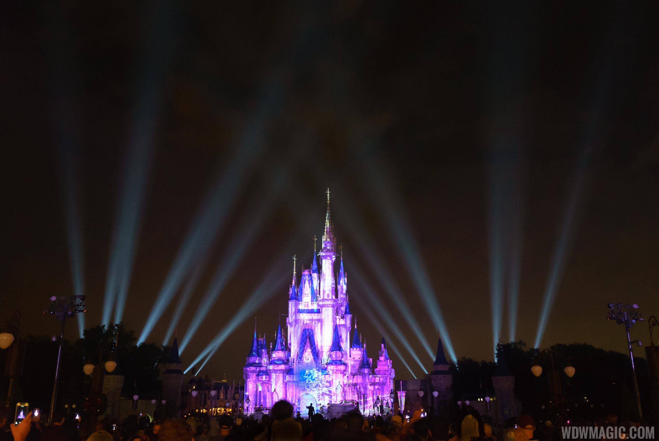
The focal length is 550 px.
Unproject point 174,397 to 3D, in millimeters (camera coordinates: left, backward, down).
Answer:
(14837, -52438, 16902)

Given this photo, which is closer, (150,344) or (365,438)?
(365,438)

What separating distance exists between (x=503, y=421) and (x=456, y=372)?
120 ft

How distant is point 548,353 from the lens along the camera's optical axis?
20453 mm

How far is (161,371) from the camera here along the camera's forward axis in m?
71.3

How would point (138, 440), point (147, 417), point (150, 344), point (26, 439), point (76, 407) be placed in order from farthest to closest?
1. point (150, 344)
2. point (76, 407)
3. point (147, 417)
4. point (26, 439)
5. point (138, 440)

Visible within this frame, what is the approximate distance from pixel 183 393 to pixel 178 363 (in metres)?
15.9

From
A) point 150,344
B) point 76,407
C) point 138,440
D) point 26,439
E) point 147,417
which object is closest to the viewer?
point 138,440

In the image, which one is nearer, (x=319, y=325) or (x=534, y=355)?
(x=534, y=355)

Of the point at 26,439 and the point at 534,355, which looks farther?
the point at 534,355

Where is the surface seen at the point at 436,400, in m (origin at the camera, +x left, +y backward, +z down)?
(-10.69, -55.00, 17.96)

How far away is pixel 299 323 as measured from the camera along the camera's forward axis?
7631 centimetres

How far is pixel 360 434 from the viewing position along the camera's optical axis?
5.16 m

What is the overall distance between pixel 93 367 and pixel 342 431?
63.3 ft

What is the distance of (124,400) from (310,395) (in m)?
23.6

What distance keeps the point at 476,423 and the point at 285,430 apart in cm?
388

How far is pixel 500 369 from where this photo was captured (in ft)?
153

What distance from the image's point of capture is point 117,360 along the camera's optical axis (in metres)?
37.6

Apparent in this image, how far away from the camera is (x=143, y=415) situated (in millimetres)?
19844

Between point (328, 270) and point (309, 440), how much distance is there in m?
71.7

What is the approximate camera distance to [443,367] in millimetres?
57562

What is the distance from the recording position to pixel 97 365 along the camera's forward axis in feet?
71.5

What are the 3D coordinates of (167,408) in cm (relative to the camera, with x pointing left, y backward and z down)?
(1451, -4931, 1687)
